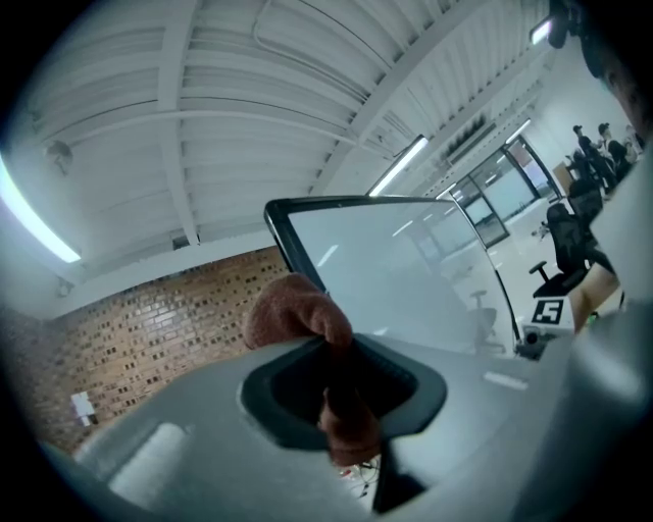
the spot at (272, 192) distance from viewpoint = 1.57 meters
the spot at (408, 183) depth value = 2.65 meters
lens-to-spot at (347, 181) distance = 2.00 meters
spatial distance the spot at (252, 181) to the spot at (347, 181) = 1.24 meters
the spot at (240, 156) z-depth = 0.99 meters
